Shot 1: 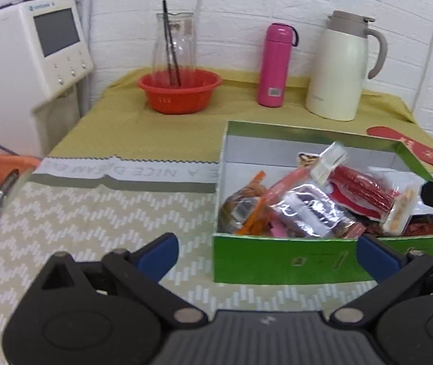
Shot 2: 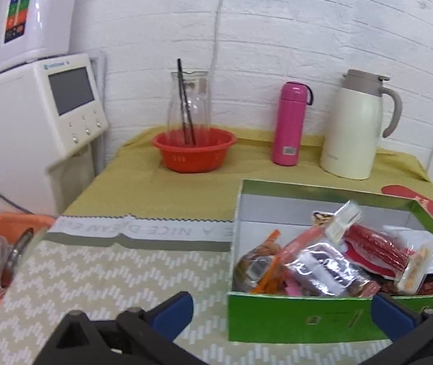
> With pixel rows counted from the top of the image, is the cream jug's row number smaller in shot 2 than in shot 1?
no
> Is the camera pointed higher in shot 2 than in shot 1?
yes
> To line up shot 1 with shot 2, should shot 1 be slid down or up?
down
